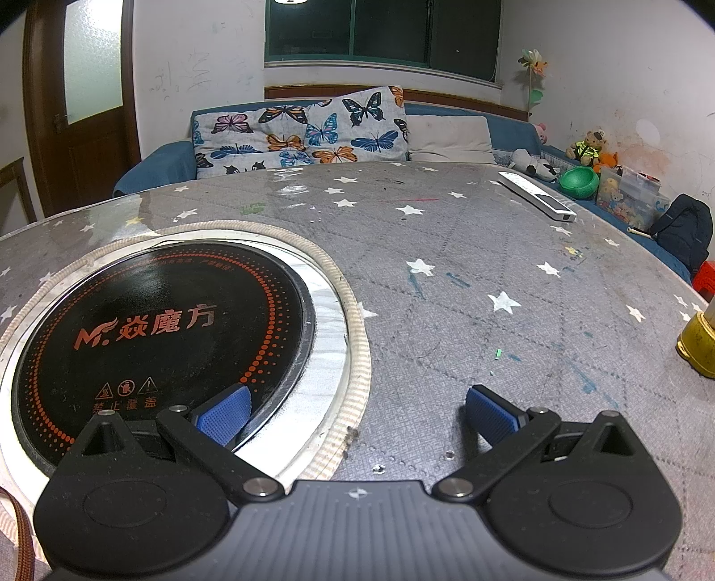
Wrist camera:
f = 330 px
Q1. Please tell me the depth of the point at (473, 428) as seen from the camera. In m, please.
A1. 0.140 m

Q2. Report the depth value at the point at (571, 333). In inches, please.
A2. 7.7 in

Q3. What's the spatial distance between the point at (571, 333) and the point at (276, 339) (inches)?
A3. 7.7 in

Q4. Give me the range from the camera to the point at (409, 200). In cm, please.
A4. 36.8 cm

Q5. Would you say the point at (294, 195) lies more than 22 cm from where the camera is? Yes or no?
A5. Yes

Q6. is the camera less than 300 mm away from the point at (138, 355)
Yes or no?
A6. Yes

